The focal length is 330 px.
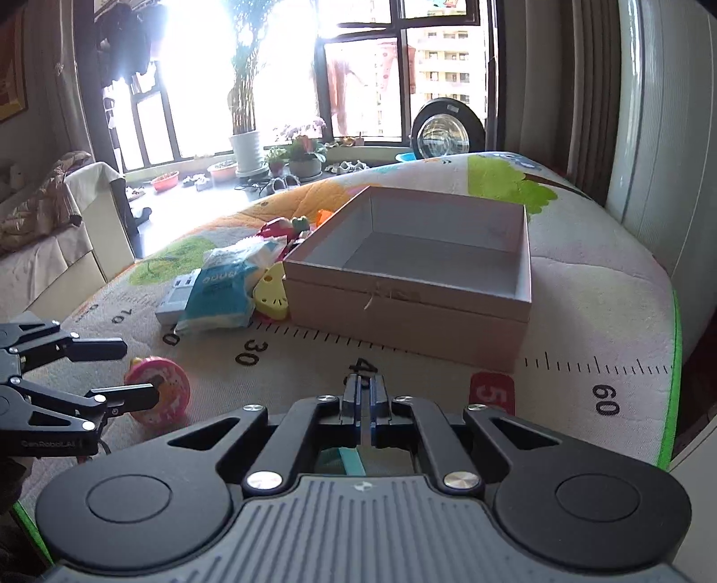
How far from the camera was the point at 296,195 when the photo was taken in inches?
21.62

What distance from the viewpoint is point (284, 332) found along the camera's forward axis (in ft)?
0.97

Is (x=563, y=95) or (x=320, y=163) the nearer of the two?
(x=563, y=95)

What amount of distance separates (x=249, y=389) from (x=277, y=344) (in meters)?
0.05

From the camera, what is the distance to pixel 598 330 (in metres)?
0.26

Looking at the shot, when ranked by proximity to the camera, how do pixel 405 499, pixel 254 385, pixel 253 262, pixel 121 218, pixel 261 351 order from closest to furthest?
pixel 405 499 < pixel 254 385 < pixel 261 351 < pixel 253 262 < pixel 121 218

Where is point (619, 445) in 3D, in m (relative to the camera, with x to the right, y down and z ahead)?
(0.180, 0.101, 0.168)

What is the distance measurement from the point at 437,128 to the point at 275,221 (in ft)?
5.06

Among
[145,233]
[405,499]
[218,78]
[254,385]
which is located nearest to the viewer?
[405,499]

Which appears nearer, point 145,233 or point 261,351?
point 261,351

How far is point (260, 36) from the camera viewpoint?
203.0cm

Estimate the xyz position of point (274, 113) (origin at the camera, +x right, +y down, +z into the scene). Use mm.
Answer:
(-806, -1694, 2560)

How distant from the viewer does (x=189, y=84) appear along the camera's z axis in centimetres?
251.5

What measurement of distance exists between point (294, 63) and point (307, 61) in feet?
0.41

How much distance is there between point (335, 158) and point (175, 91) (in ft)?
6.74

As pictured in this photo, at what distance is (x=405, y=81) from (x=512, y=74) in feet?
6.23

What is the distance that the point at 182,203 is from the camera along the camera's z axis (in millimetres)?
2407

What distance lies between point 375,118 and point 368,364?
2.70 metres

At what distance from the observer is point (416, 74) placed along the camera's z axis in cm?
207.6

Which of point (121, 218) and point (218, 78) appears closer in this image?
point (121, 218)

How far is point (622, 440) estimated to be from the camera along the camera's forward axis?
0.17 meters

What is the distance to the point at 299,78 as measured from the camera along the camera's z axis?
2324 millimetres

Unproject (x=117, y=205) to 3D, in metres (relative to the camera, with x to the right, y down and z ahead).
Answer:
(-1.290, -0.513, 1.334)
